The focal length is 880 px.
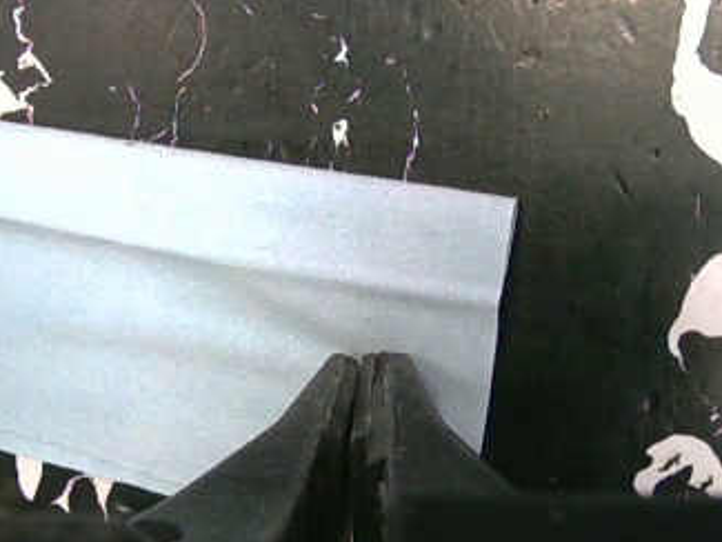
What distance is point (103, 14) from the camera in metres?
0.163

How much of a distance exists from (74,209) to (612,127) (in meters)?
0.099

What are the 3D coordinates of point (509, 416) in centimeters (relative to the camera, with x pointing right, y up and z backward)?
(2.5, -2.5, -14.8)

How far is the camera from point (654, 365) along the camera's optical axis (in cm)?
13.8

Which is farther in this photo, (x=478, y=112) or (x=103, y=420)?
(x=103, y=420)

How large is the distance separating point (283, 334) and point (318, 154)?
0.033m

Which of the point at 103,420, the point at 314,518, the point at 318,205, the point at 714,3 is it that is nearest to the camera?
the point at 314,518

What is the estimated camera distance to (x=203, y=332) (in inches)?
6.40

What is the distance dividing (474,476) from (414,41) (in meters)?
0.081

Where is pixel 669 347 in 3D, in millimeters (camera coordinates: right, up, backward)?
(49, -12, -137)

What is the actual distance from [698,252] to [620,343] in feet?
0.062

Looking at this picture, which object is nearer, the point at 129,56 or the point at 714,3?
the point at 714,3

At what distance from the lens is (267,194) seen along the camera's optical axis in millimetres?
154

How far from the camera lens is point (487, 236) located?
143mm

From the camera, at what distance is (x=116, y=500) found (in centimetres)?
17.8

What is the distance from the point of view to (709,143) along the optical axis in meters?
0.131

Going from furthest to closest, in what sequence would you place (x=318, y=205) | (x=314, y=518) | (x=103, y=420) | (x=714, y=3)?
(x=103, y=420), (x=318, y=205), (x=714, y=3), (x=314, y=518)

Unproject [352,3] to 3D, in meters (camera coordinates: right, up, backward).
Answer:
(-0.001, 0.045, -0.147)

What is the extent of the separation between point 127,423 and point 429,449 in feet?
0.298

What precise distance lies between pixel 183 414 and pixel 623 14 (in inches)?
4.14

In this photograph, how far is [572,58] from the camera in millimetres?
136

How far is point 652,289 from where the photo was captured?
0.137 meters
